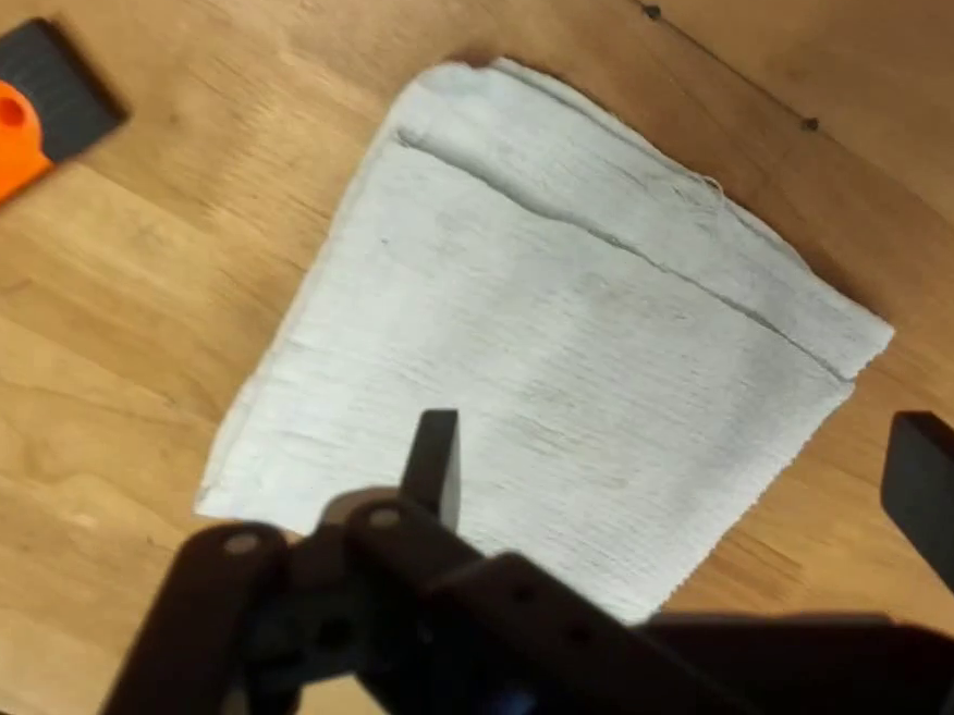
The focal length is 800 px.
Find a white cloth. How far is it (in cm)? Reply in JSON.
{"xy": [548, 292], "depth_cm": 29.9}
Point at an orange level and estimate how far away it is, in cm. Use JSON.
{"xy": [15, 109], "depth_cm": 27.5}
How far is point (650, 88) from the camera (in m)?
0.274
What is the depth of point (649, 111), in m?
0.277
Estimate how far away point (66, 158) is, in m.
0.291
